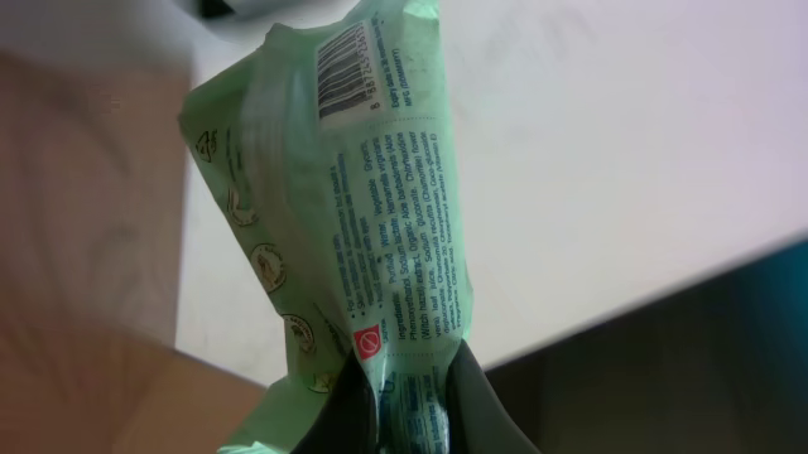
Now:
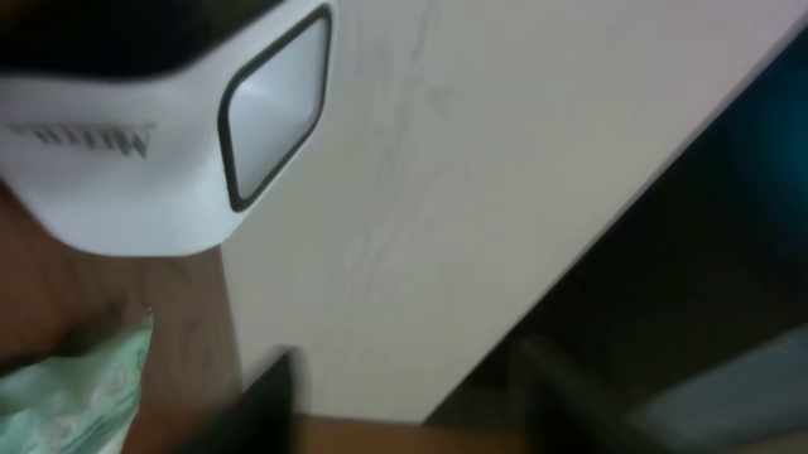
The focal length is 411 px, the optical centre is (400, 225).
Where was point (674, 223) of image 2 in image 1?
[765, 311]
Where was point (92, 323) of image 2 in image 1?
out of view
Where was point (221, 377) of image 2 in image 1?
[155, 309]
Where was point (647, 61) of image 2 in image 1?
out of view
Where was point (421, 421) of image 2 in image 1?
hidden
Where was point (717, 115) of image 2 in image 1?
out of view
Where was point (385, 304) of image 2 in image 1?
hidden
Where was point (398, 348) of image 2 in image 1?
hidden
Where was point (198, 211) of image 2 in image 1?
out of view
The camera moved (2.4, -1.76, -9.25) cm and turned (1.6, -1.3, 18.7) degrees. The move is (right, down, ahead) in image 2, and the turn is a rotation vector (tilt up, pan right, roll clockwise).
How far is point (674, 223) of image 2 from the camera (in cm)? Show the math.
In image 1: (765, 311)
Lens distortion: small
With the camera's turn undone = (765, 311) rotated by (-1.6, 1.3, -18.7) degrees = (793, 198)
Disparity in x = 793 - 674 = 119 px
Pixels from centre = 793 - 400 = 393 px
Depth = (focal length × move right - pixels from centre × move ahead) / disparity = (411 × 2.4 - 393 × (-9.25)) / 119 = (986.4 - (-3635.25)) / 119 = 4621.65 / 119 = 38.8 cm
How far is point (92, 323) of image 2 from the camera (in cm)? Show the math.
In image 1: out of view, so can't triangulate
Estimated depth ≈ 20.8 cm
